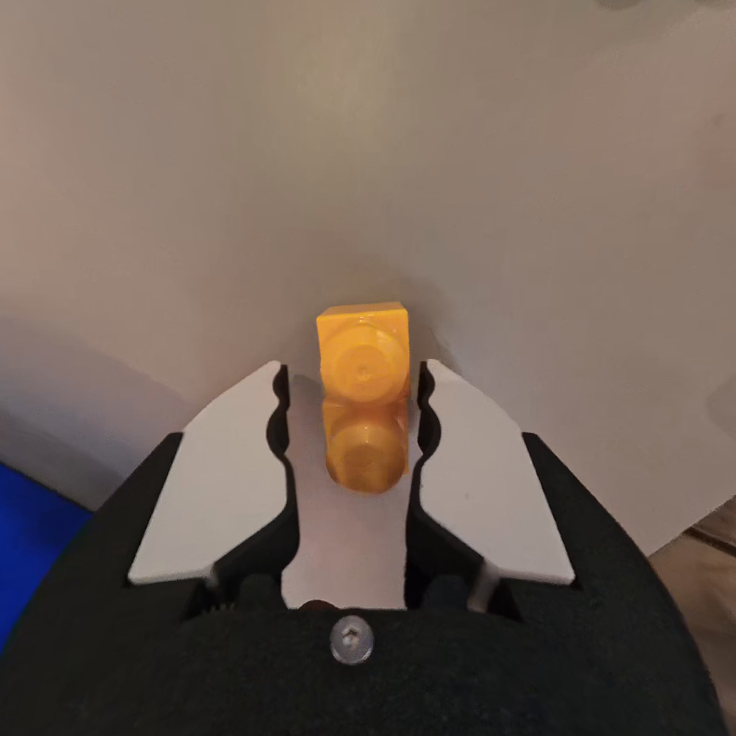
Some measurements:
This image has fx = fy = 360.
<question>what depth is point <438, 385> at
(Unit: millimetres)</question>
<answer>111</answer>
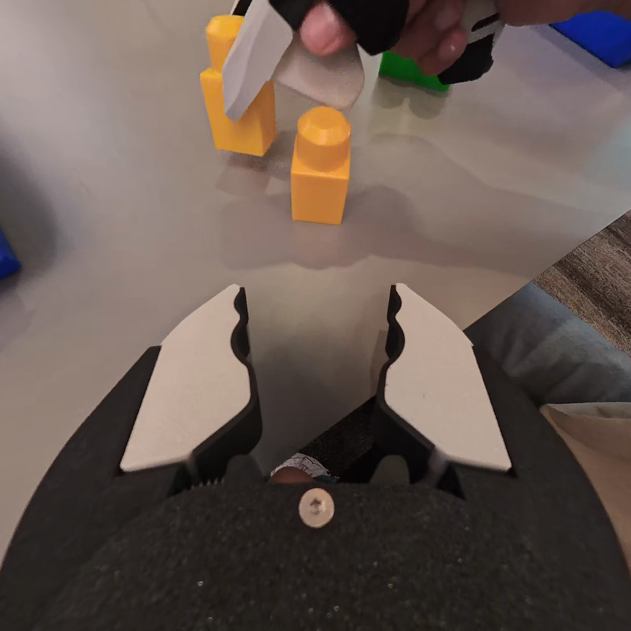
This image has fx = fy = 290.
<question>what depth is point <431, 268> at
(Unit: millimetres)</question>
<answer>179</answer>
